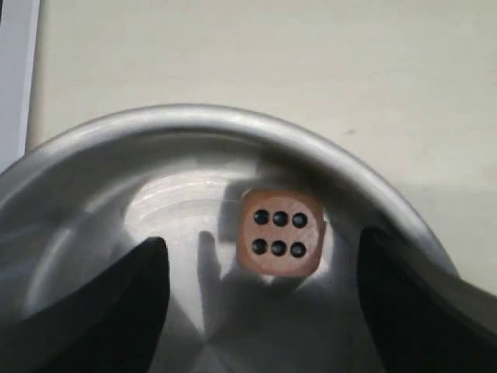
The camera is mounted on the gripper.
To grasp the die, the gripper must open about 3 cm.
